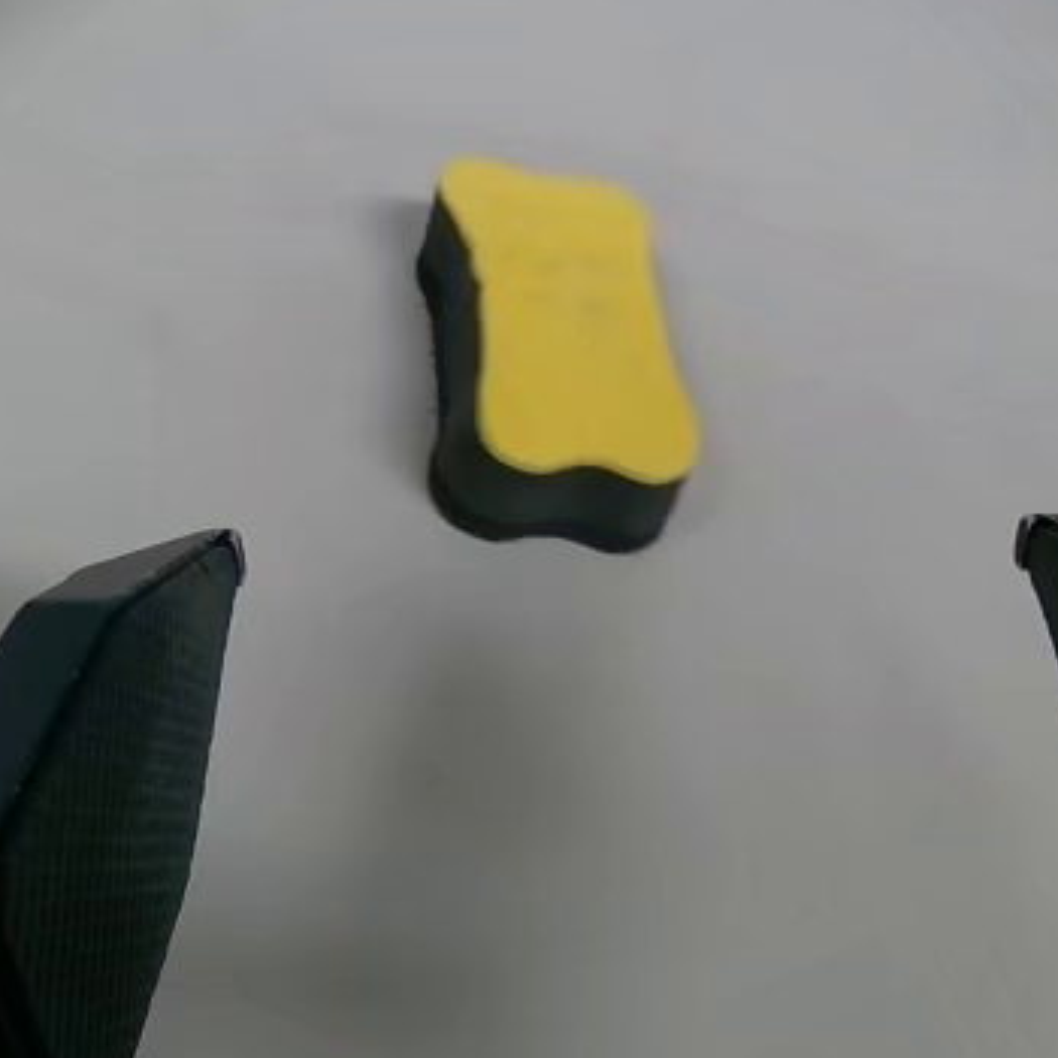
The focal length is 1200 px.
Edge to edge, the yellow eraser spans 3 centimeters.
